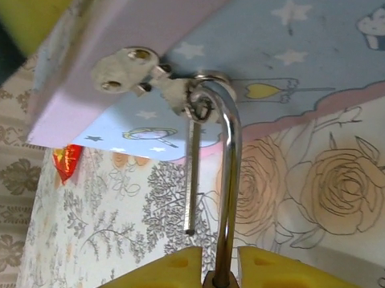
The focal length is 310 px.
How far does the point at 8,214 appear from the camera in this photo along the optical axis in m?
0.595

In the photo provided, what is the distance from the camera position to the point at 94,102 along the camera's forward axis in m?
0.090

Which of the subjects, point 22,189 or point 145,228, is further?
point 22,189

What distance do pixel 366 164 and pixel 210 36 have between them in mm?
58

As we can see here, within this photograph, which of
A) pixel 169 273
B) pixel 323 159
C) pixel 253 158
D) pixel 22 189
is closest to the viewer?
pixel 169 273

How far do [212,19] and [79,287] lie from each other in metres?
0.275

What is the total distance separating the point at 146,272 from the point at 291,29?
63mm

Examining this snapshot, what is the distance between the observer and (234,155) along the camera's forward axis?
0.242 ft

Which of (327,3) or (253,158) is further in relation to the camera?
(253,158)

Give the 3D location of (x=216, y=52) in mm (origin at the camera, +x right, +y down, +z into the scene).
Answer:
(5, -20, 68)

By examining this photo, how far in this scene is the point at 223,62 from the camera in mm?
71

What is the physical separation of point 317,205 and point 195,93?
0.054 metres

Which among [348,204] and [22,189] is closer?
[348,204]

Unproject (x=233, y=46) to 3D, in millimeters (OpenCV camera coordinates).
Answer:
(9, -21, 66)

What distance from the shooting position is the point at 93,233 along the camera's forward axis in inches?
10.52

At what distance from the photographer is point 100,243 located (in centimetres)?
24.8

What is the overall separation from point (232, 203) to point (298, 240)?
3.7 centimetres

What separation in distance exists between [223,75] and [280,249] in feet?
0.212

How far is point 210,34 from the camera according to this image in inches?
2.46

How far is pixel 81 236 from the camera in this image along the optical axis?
0.292 m

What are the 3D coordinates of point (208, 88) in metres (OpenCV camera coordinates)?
(0.004, -0.013, 0.074)

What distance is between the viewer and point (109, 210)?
0.246 meters

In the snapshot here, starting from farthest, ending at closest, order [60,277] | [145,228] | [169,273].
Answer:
[60,277]
[145,228]
[169,273]
